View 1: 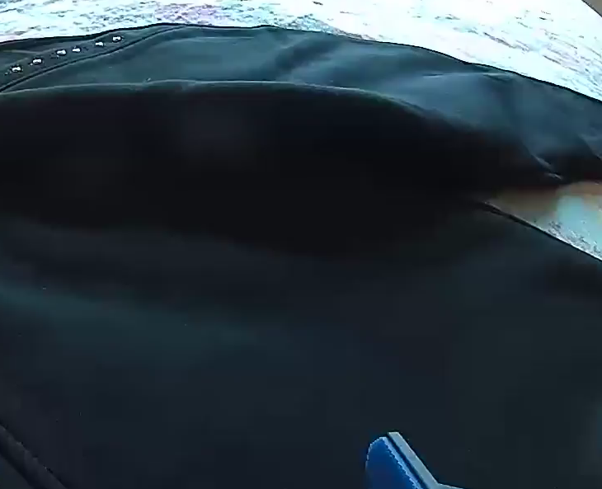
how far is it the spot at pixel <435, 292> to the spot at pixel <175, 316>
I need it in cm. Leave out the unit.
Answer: 12
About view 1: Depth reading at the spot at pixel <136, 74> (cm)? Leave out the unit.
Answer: 29
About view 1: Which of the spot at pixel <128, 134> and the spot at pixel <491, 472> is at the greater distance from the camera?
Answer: spot at pixel <128, 134>
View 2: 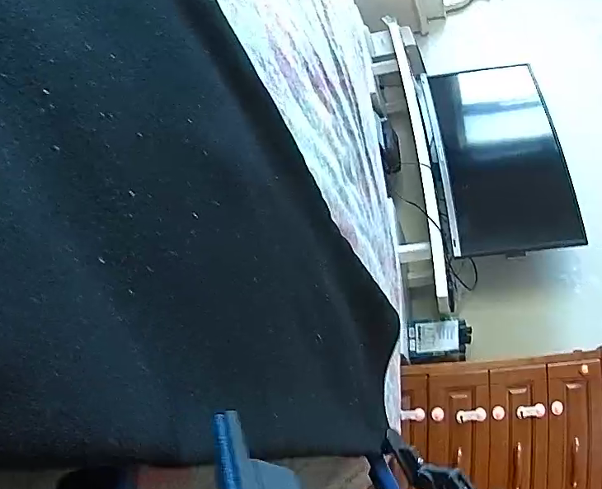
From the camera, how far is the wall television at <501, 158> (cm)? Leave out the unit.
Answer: 183
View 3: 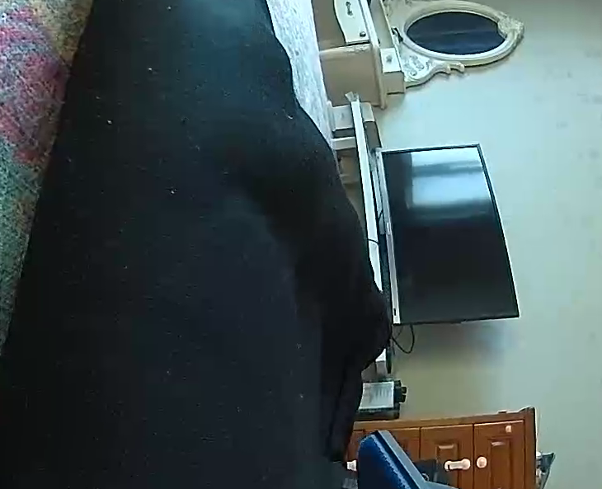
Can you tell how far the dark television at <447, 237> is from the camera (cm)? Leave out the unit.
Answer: 207
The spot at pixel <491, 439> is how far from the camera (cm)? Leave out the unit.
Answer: 157
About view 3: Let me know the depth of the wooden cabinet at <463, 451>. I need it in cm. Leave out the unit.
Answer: 157
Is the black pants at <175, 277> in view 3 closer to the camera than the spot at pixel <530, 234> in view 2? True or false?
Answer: true
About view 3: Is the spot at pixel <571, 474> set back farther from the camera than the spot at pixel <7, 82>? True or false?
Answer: true
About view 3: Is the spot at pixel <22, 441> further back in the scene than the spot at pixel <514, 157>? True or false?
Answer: false
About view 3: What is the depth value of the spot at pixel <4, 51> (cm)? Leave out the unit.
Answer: 12
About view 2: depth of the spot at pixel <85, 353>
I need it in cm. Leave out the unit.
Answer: 8
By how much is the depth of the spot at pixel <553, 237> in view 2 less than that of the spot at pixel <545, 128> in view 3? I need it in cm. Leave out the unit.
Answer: 89
